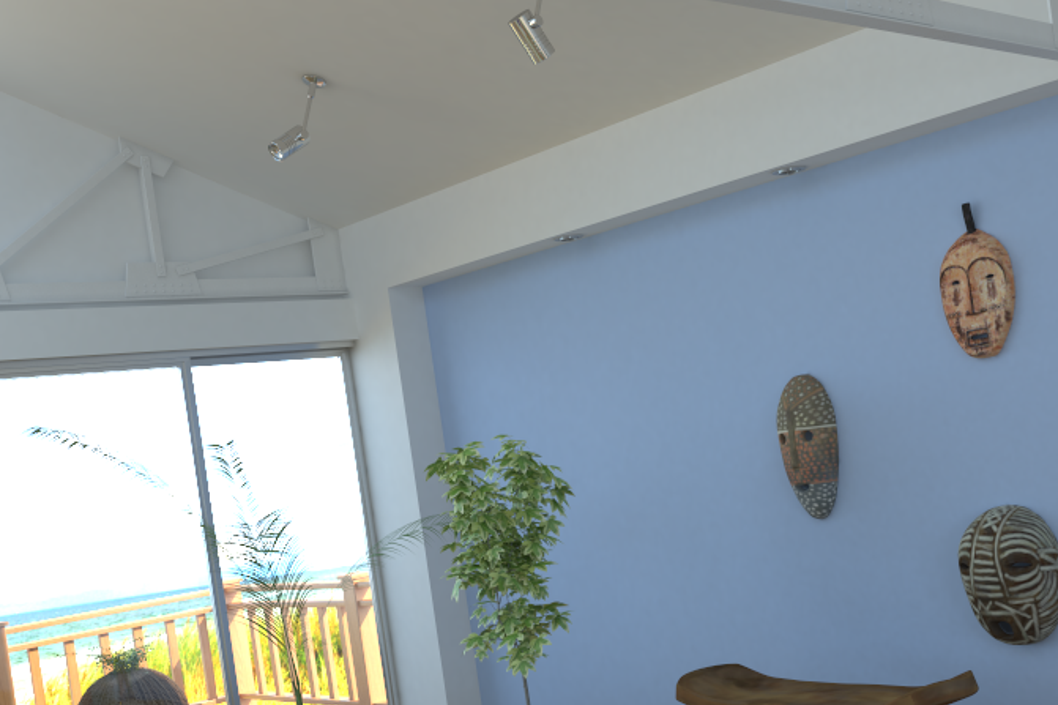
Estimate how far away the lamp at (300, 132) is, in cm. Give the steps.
Opposite edges: (321, 77), (278, 162)
Actual size ≈ 36.7 cm
Size in the image = √((321 - 278)² + (162 - 77)²) = 95 px
Focal length ≈ 1400 px
Distance = focal length · actual size / size in the image = 1400 · 36.7 / 95 = 540.8 cm
